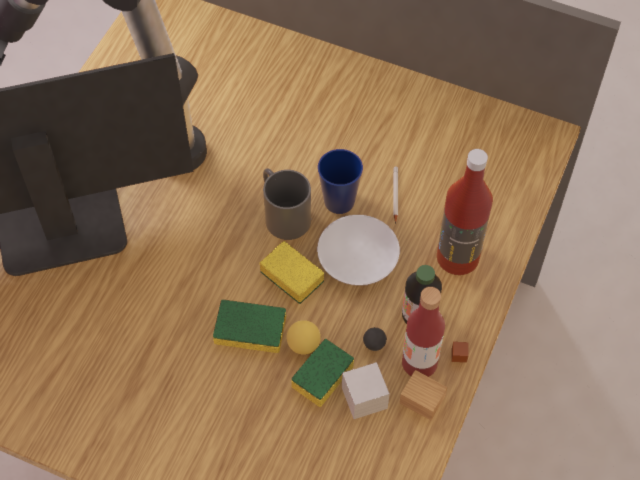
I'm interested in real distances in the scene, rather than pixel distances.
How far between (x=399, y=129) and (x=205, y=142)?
1.205 ft

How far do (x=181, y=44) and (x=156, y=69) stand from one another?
1.729 feet

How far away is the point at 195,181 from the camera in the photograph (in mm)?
2137

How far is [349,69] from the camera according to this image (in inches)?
89.65

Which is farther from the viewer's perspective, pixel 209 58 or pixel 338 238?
pixel 209 58

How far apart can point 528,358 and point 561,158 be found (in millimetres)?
625

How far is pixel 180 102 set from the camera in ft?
6.17

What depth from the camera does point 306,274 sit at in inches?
78.58

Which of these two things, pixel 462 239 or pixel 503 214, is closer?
pixel 462 239

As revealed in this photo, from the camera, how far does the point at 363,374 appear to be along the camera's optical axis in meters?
1.87

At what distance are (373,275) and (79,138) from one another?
0.55 m

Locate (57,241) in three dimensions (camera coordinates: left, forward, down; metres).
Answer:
(0.465, 2.057, 0.003)

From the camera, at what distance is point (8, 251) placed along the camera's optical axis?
204.6 centimetres

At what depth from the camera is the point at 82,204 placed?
2.10 m

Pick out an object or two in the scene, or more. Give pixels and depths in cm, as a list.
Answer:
- sponge [249, 326]: 194.7 cm
- monitor [84, 158]: 193.5 cm

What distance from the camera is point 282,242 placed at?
2030 millimetres

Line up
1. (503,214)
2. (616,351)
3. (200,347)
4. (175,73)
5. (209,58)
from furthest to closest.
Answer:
(616,351), (209,58), (503,214), (200,347), (175,73)

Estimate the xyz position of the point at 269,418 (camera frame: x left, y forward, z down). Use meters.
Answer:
(0.082, 1.891, 0.291)
